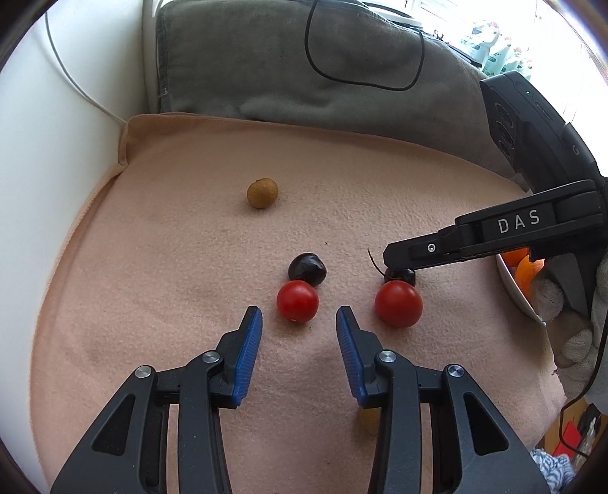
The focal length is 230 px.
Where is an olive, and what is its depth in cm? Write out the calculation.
Location: (307, 268)
Endpoints: (290, 263), (326, 273)
Apparent size = √((326 - 290)² + (273 - 263)²) = 37 px
Real size ≈ 2.5 cm
Depth = focal length · real size / apparent size = 230 · 2.5 / 37 = 15.5 cm
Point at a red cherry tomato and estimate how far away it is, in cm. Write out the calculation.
Location: (296, 297)
Endpoints: (278, 291), (316, 310)
Apparent size = √((316 - 278)² + (310 - 291)²) = 42 px
Real size ≈ 2.5 cm
Depth = focal length · real size / apparent size = 230 · 2.5 / 42 = 13.7 cm
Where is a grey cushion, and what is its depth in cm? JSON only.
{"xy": [233, 59], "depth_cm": 20.3}
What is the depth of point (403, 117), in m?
0.256
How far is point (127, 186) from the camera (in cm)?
18.6
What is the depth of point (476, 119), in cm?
25.2
